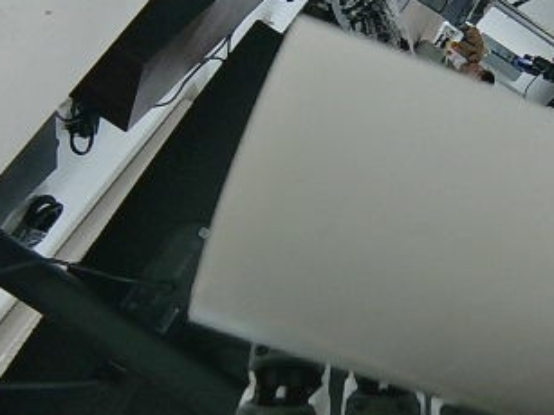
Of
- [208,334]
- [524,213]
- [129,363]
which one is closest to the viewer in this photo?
[524,213]

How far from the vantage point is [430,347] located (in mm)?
113

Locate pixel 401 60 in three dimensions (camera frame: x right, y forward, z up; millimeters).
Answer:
(18, 117, 21)

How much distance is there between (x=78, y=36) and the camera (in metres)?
0.491

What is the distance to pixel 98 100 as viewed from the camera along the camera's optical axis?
2.162 ft

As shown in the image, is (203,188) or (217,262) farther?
(203,188)

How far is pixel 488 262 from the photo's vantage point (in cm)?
10.8

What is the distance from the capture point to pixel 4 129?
48.2 cm

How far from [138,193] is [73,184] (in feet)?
0.592

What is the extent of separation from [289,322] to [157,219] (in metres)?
0.581

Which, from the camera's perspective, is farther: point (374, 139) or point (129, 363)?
point (129, 363)

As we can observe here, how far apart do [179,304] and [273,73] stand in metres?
0.578

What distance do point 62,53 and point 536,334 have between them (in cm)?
41.8

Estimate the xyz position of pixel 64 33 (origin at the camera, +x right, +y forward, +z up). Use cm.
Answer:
(-11.4, 47.2, 9.4)

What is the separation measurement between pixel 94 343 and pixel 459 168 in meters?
0.518

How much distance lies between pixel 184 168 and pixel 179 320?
0.399 feet

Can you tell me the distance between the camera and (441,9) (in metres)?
1.165

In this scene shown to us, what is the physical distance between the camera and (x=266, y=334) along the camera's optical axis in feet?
0.397

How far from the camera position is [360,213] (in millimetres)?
110

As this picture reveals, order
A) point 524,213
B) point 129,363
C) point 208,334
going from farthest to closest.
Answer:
1. point 208,334
2. point 129,363
3. point 524,213

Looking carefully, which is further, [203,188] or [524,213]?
[203,188]

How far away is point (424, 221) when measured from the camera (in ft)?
0.357

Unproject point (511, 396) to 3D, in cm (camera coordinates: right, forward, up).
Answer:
(3.3, 11.6, -2.7)
